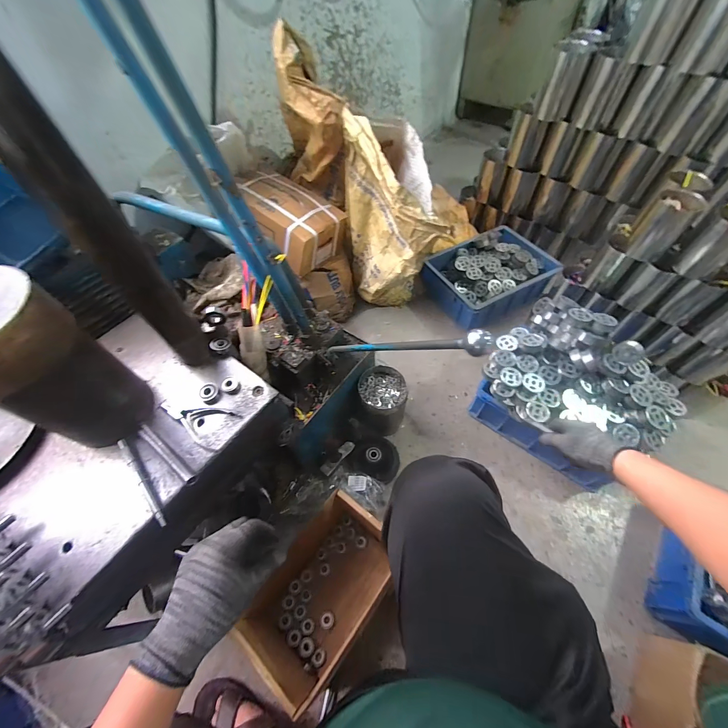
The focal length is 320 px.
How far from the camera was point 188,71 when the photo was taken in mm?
901

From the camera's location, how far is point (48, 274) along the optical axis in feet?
2.333

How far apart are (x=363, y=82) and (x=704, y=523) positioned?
185.8 cm

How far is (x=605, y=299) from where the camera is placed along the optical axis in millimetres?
938

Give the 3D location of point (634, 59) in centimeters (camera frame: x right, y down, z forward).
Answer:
(72.7, -81.9, 87.1)

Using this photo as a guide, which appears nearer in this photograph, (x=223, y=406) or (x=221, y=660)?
(x=223, y=406)

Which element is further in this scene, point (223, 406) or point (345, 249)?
point (345, 249)

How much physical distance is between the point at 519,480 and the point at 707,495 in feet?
1.810

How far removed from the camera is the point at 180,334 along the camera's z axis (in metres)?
0.542

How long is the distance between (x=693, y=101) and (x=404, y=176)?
2.501ft

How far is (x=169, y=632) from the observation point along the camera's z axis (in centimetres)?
31.9

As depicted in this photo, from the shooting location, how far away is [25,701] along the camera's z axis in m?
0.656

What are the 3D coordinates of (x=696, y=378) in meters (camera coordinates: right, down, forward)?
(0.929, 0.042, 0.903)

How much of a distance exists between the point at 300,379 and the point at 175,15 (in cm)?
99.0

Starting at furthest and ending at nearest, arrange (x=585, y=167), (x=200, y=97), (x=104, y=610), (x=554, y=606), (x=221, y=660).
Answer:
(x=585, y=167) > (x=200, y=97) > (x=221, y=660) > (x=104, y=610) > (x=554, y=606)

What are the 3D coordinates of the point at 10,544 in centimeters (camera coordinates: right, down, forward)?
(-48.7, 24.9, 44.7)

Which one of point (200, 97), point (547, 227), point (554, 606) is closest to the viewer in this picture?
point (554, 606)

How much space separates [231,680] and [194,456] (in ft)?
1.867

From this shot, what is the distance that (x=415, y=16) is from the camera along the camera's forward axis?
1.500 meters

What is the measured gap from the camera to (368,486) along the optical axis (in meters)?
0.843

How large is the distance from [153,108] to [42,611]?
0.645 meters

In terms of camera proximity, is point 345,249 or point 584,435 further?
point 345,249

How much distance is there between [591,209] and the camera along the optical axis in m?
1.157
